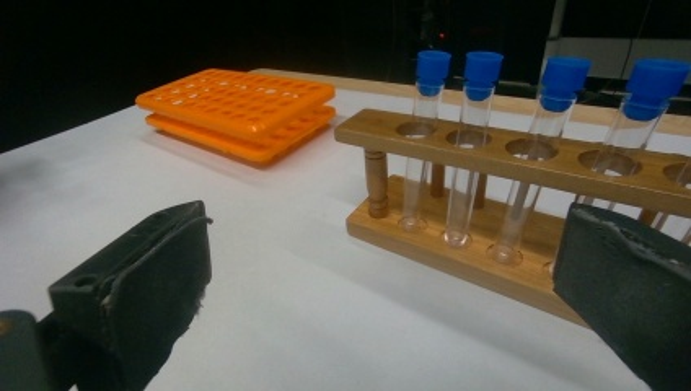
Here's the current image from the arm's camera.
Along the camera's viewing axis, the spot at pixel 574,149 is 16 cm out.
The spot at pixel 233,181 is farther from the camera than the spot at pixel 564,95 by 20 cm.
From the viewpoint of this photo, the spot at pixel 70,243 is 29 cm away.
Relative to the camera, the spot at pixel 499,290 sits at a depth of 20 cm.
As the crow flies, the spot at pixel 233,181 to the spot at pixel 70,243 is 14 cm.
